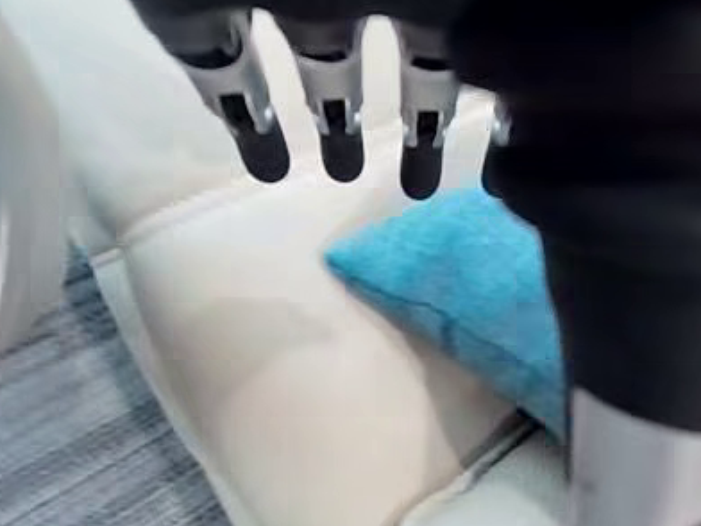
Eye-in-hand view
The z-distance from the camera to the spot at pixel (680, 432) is 5.6 cm.
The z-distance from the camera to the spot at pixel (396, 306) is 26.9 cm.
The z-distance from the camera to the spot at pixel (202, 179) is 28.9 cm.
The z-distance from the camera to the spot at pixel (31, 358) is 55.8 cm.
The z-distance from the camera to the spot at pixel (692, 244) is 4.8 cm.
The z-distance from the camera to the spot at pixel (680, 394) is 5.5 cm.
